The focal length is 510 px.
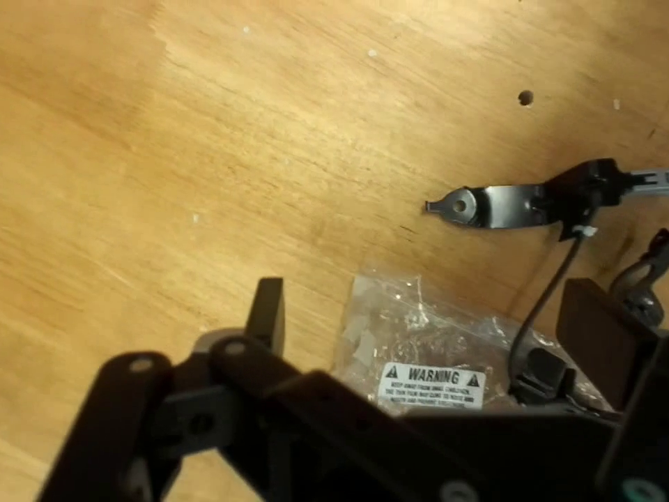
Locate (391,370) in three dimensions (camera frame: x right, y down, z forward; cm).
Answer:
(3.9, 8.2, 35.1)

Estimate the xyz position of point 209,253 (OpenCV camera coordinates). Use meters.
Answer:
(-0.089, 0.002, 0.362)

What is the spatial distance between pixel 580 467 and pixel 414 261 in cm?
26.7

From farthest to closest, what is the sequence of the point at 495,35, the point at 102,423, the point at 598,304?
the point at 495,35, the point at 598,304, the point at 102,423

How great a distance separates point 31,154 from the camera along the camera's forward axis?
0.37 meters

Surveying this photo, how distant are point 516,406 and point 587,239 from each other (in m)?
0.12

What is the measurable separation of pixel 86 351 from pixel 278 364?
0.32 m

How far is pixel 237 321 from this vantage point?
1.192 feet

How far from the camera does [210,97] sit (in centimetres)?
35.5

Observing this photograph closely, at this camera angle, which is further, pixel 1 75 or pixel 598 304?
pixel 1 75

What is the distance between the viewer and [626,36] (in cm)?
32.5

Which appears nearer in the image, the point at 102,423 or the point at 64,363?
the point at 102,423

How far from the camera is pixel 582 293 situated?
148 millimetres

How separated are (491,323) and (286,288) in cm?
14.2

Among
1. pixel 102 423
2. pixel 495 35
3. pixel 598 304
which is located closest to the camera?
pixel 102 423

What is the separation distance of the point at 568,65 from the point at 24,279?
407 millimetres

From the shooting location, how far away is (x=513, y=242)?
0.34m

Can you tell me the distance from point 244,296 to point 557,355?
0.22 metres

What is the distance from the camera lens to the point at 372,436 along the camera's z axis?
0.08m

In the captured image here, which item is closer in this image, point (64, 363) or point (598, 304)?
point (598, 304)

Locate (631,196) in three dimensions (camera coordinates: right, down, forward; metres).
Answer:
(0.192, -0.036, 0.333)

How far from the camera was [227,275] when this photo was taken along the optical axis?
1.188 ft

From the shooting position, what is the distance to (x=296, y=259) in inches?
14.03
